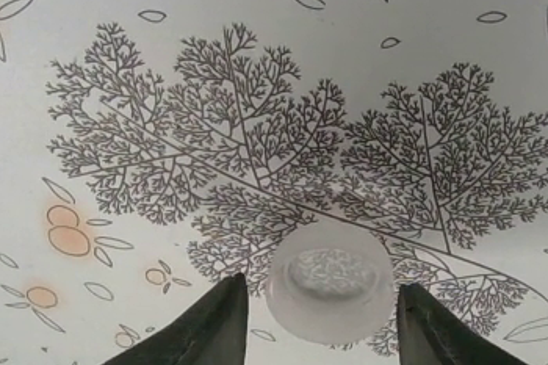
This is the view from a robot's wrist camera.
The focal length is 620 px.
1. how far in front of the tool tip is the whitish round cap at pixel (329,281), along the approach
0.9 cm
